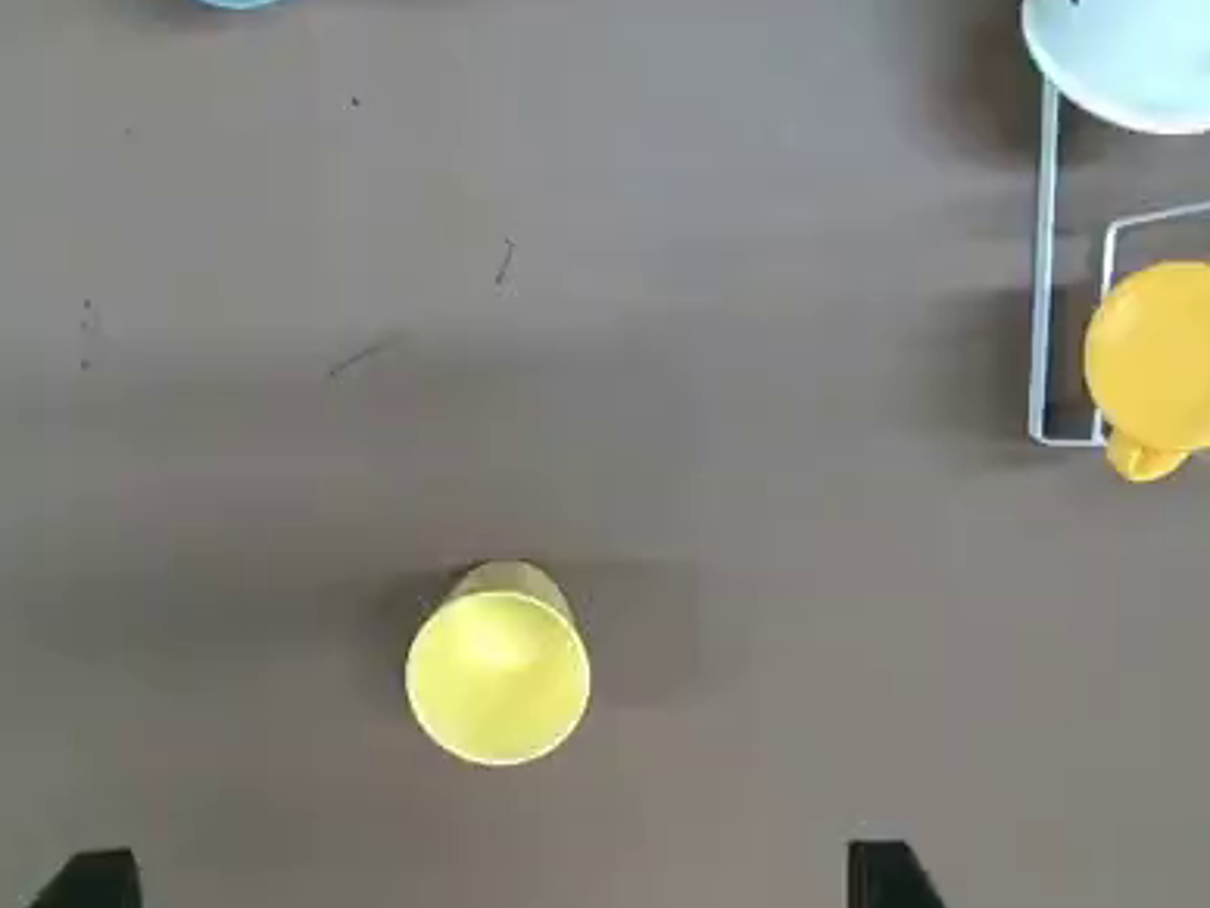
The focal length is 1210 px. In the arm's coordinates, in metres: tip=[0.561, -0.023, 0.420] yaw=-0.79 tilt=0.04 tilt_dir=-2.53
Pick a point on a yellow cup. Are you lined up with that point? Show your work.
Yellow cup: at (500, 666)
Where the gripper would land: (562, 404)
Offset right in the picture ≈ -0.026 m
Offset up in the picture ≈ -0.103 m
Picture right, in the arm's axes = (cos(yaw), sin(yaw)) = (cos(-0.79), sin(-0.79)) = (0.704, -0.710)
Picture up, in the arm's axes = (-sin(yaw), cos(yaw)) = (0.710, 0.704)
Move = offset right × picture right + offset up × picture up = -0.026 × (0.704, -0.710) + (-0.103) × (0.710, 0.704) = (-0.091, -0.054) m
Goal = tip + move = (0.561, -0.023) + (-0.091, -0.054) = (0.470, -0.077) m
Distance to move = √((-0.091)² + (-0.054)²) = 0.106 m
Lined up (within 0.02 m)? 0.106 ≥ 0.02, so no
